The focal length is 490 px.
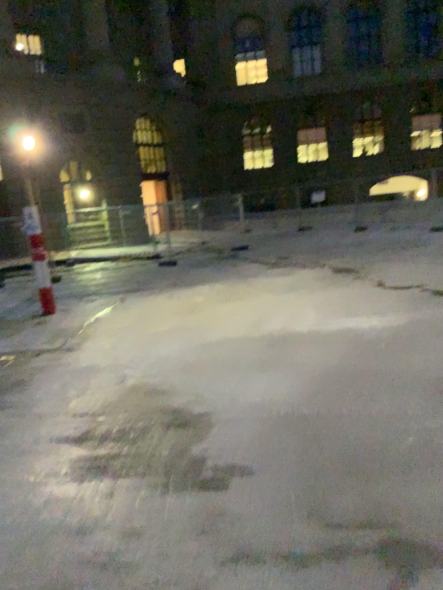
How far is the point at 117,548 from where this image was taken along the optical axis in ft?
8.02

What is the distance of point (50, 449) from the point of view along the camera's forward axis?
3.58 metres

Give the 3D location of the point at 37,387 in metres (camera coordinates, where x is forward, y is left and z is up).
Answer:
(4.86, 1.81, -0.98)

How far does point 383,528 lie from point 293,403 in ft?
5.24

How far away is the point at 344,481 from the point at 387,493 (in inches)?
9.9

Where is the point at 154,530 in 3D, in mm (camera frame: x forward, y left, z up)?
(2564, 343, -1260)

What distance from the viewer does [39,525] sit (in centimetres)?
268

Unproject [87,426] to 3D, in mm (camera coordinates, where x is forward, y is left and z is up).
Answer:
(3906, 1054, -1096)

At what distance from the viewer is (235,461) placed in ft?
10.4

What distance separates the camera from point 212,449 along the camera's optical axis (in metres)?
3.35

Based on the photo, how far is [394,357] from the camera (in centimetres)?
477

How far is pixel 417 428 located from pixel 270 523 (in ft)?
4.54

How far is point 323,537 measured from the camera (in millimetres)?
2371

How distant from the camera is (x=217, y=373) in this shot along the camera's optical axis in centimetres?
481

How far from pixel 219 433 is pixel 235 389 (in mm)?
818

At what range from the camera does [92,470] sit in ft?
10.6
